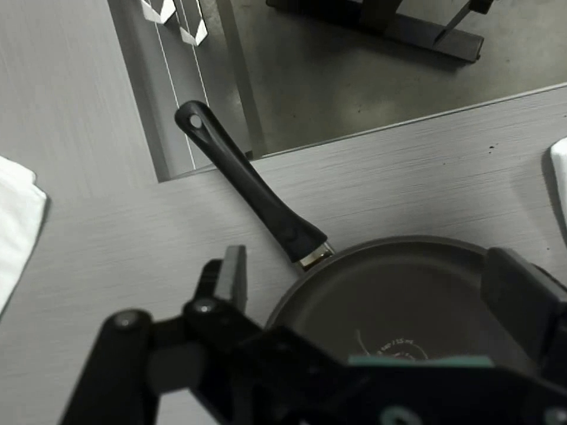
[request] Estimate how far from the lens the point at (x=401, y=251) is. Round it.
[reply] 45 cm.
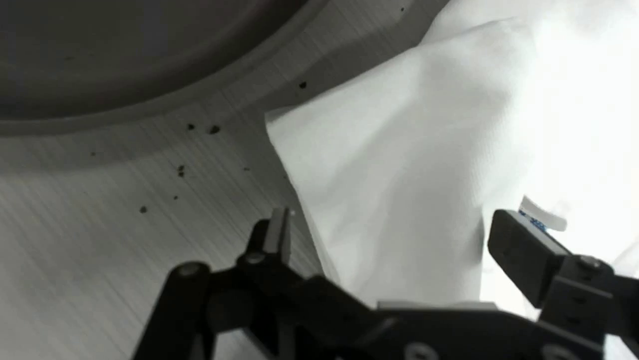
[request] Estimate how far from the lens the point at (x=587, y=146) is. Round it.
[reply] 22 cm.
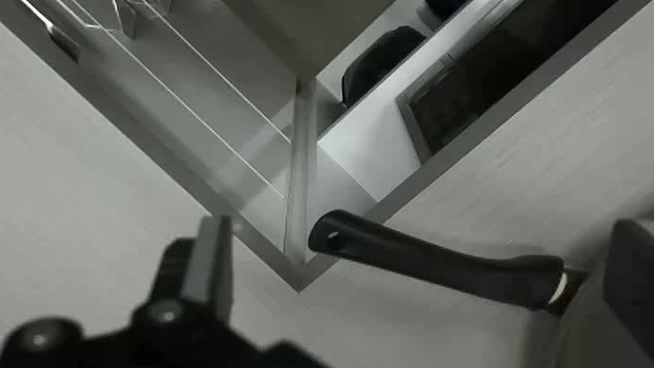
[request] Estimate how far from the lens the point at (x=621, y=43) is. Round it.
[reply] 48 cm.
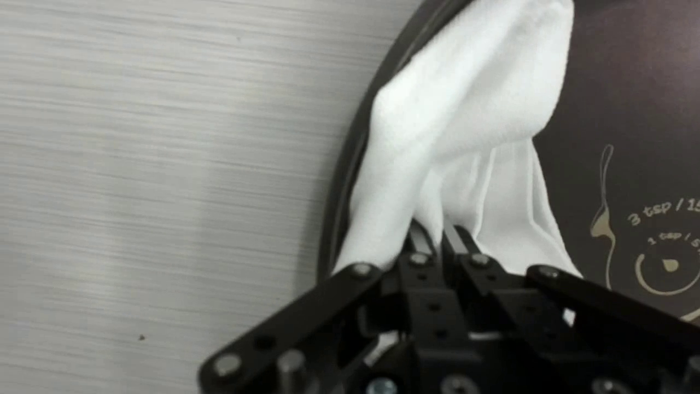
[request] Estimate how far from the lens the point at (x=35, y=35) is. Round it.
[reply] 19 cm.
